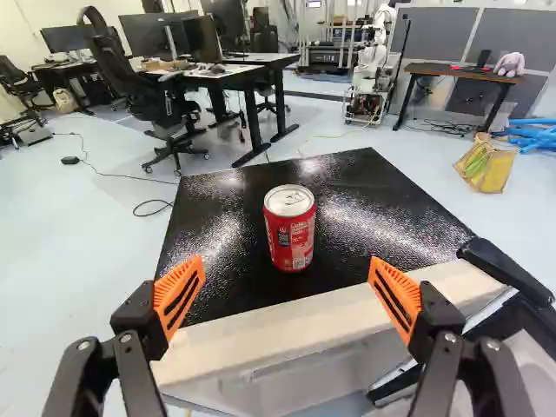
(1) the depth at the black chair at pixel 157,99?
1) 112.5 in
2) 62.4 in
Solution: 2)
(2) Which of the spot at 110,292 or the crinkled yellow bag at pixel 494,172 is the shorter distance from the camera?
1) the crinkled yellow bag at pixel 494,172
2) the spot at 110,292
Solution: 2)
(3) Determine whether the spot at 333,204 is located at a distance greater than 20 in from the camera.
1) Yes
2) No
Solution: 2)
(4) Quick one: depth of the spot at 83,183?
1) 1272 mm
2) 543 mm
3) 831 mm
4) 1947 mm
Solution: 4)
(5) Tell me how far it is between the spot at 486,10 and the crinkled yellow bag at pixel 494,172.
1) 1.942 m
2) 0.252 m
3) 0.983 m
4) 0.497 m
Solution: 1)
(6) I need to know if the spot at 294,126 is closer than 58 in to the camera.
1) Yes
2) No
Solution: 2)
